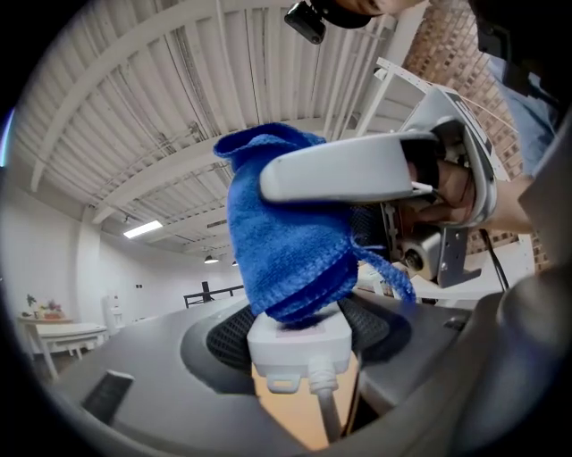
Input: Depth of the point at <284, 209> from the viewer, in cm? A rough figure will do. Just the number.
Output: 8
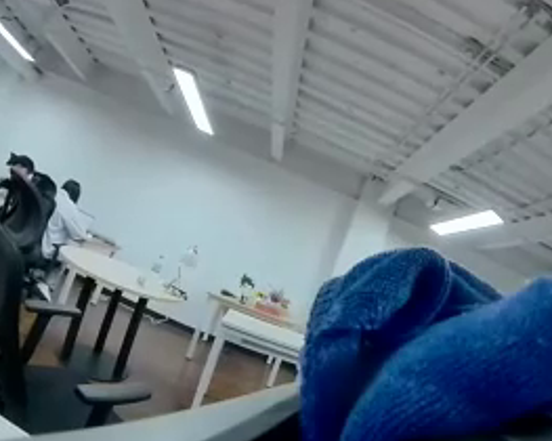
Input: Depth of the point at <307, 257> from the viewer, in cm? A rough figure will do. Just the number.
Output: 396
